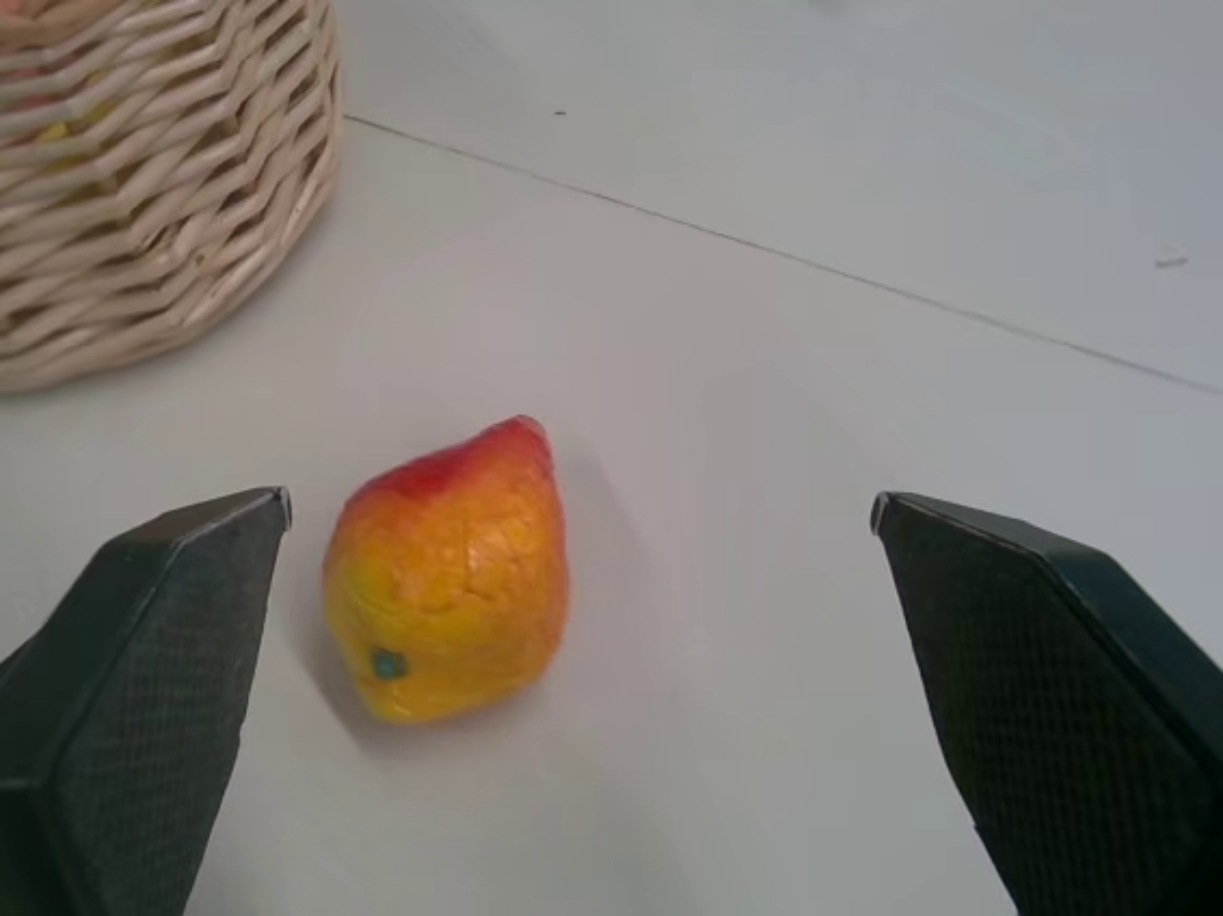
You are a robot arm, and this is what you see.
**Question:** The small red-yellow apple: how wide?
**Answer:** 4.7 centimetres

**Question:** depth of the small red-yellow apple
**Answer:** 15.2 centimetres

